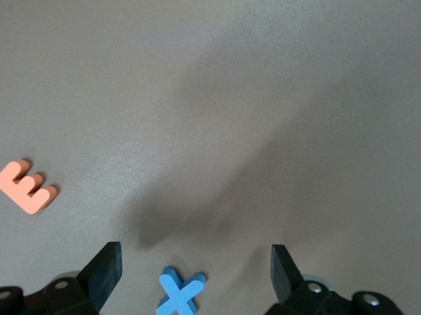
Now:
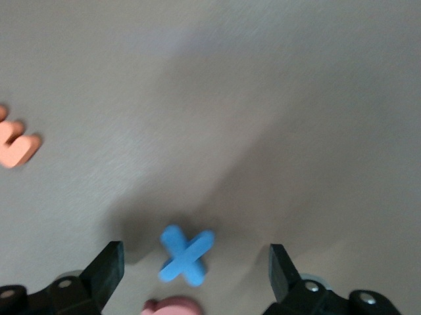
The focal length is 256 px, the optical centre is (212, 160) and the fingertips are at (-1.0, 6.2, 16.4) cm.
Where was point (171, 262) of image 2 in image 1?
[166, 301]
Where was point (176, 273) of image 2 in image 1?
[171, 311]
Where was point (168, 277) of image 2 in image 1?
[163, 313]
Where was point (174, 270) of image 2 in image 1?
[169, 308]
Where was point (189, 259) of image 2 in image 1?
[183, 299]
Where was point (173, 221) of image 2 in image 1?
[170, 264]
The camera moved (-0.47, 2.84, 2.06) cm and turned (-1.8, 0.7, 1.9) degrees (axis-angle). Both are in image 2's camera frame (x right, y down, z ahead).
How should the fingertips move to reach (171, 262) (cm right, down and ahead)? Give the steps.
Same point in image 1: (166, 301)
Lens distortion: small
With the camera's turn undone = (166, 301) rotated by (1.8, -0.7, -1.9) degrees = (168, 292)
Shift in y = 292 − 262 = 30 px
Pixels from centre = 292 − 160 = 132 px
Depth = (focal length × move down − pixels from centre × move ahead) ÷ shift = (256 × 2.84 − 132 × 2.06) ÷ 30 = (727.04 − 271.92) ÷ 30 = 455.12 ÷ 30 = 15.2 cm
Right of the camera = (x − centre x) × depth ÷ focal length = (171 − 212) × 15.2 ÷ 256 = -2.4 cm
Down from the camera = (y − centre y) × depth ÷ focal length = (262 − 160) × 15.2 ÷ 256 = 6.1 cm
From the fingertips = (right, down, depth) − fingertips = (-2.4, 6.1, 15.2) − (-1.0, 6.2, 16.4) = (-1.4, -0.1, -1.2) cm
Is that point where the fingertips would close? yes
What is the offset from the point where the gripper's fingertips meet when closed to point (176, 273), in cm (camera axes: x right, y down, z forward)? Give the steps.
Same point in image 1: (171, 311)
Lens distortion: small
With the camera's turn undone = (171, 311) rotated by (1.8, -0.7, -1.9) degrees = (173, 302)
Shift in y = 302 − 273 = 29 px
Pixels from centre = 302 − 160 = 142 px
Depth = (focal length × move down − pixels from centre × move ahead) ÷ shift = (256 × 2.84 − 142 × 2.06) ÷ 29 = (727.04 − 292.52) ÷ 29 = 434.52 ÷ 29 = 15.0 cm
Right of the camera = (x − centre x) × depth ÷ focal length = (176 − 212) × 15.0 ÷ 256 = -2.1 cm
Down from the camera = (y − centre y) × depth ÷ focal length = (273 − 160) × 15.0 ÷ 256 = 6.6 cm
From the fingertips = (right, down, depth) − fingertips = (-2.1, 6.6, 15.0) − (-1.0, 6.2, 16.4) = (-1.1, 0.4, -1.4) cm
Is that point where the fingertips would close? yes
